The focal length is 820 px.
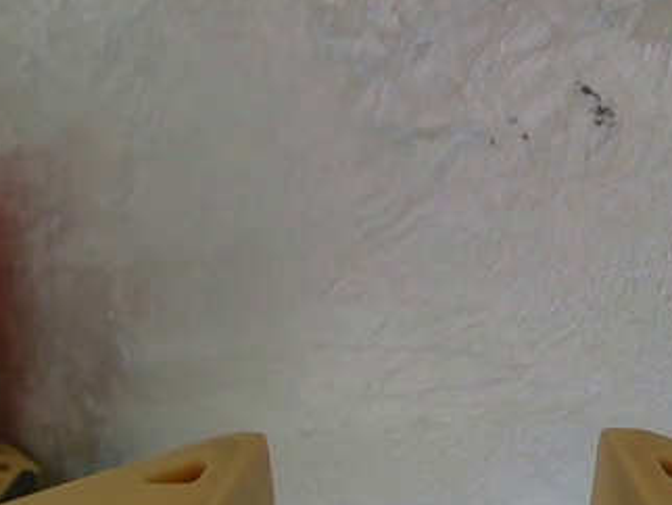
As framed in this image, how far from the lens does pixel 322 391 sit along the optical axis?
22.3 centimetres

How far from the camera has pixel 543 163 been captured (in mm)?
165

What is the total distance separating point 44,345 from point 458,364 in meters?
0.179

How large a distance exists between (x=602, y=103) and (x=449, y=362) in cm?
7.1

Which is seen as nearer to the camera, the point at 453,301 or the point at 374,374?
the point at 453,301

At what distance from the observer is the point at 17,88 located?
0.290 metres

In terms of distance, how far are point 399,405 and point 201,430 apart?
0.081 m

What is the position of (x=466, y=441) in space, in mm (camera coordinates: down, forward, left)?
(44, 194, -31)

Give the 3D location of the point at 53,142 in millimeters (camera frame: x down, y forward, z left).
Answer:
(-37, 282, 93)

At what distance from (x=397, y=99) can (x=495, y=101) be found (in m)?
0.026

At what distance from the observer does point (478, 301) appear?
0.601ft

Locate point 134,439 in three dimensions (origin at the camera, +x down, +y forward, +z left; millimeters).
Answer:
(61, 287, 65)

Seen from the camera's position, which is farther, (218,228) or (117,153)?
(117,153)

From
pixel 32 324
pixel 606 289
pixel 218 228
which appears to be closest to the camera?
pixel 606 289

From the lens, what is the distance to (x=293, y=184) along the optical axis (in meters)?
0.214

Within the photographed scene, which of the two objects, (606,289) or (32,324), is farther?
(32,324)

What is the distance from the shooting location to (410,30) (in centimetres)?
17.9

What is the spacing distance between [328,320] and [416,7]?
0.273ft

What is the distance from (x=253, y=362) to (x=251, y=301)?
0.058ft

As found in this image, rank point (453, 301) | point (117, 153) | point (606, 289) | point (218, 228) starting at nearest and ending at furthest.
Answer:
point (606, 289), point (453, 301), point (218, 228), point (117, 153)

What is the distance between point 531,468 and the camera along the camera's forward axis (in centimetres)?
18.4

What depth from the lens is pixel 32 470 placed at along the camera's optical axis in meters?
0.318

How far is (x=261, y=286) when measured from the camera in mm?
230
